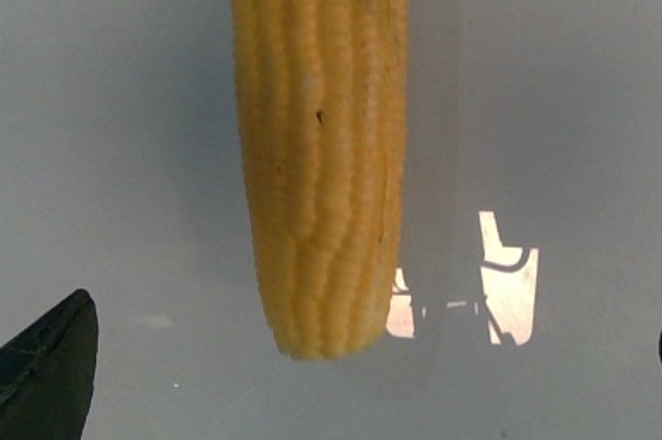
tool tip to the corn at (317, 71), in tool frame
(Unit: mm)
9 millimeters left; 4 millimeters up; 86 millimeters forward
